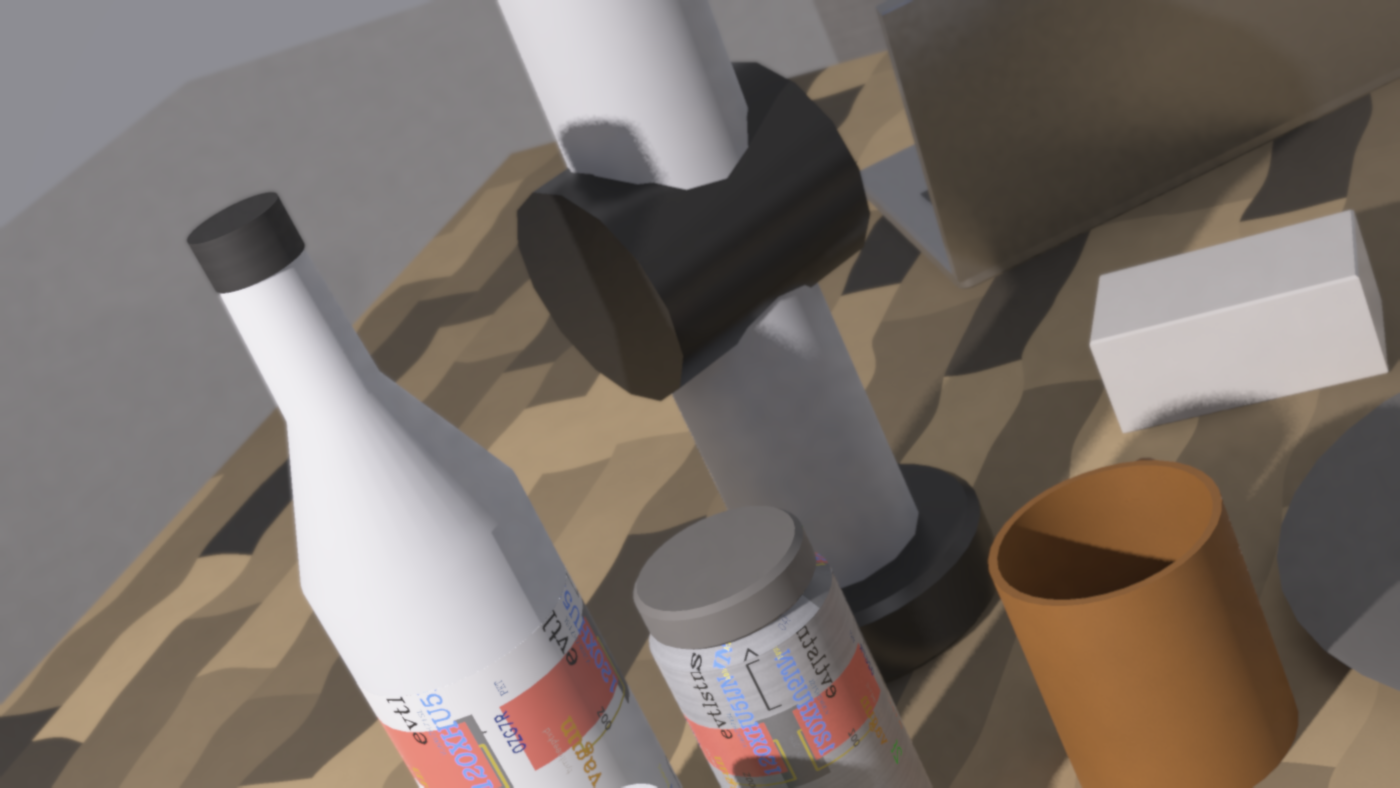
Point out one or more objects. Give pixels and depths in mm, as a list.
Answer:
- mug (1149, 645): 637 mm
- bottle (424, 549): 611 mm

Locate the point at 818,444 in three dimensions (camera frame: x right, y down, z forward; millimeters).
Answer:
(45, 19, 781)

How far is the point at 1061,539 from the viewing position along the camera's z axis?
704mm

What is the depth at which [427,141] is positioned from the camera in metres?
4.745

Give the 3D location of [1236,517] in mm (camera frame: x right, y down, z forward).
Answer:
(210, 48, 799)

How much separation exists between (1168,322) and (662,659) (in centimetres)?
32.4

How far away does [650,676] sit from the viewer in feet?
2.873

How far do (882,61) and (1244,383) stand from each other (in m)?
0.652

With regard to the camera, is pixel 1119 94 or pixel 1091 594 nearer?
pixel 1091 594

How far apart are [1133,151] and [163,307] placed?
3.682 m

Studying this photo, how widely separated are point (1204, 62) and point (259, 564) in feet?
1.902

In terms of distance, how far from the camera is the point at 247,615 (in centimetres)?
109.6

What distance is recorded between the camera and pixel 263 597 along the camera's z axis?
1.108 metres

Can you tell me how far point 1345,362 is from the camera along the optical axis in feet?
2.769

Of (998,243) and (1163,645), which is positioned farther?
(998,243)

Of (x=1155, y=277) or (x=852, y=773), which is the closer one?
(x=852, y=773)

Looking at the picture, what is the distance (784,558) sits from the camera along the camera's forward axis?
61.8cm

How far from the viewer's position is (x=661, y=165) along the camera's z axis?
2.376ft
